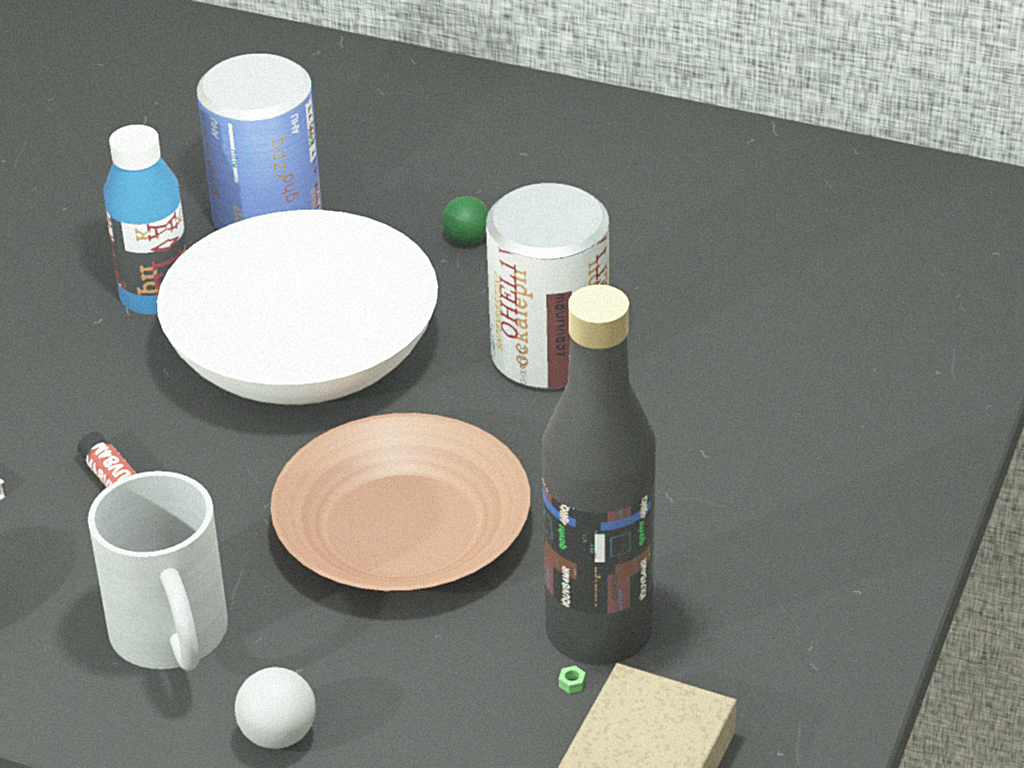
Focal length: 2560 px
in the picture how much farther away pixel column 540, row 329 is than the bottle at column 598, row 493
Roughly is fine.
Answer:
roughly 0.2 m
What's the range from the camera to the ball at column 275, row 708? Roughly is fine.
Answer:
roughly 1.3 m
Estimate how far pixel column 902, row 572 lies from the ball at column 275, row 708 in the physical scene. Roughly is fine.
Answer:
roughly 0.4 m
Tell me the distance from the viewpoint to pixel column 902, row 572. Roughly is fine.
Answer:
roughly 1.5 m
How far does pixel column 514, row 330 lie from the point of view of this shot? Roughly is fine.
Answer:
roughly 1.6 m
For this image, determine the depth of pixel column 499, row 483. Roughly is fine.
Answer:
roughly 1.5 m
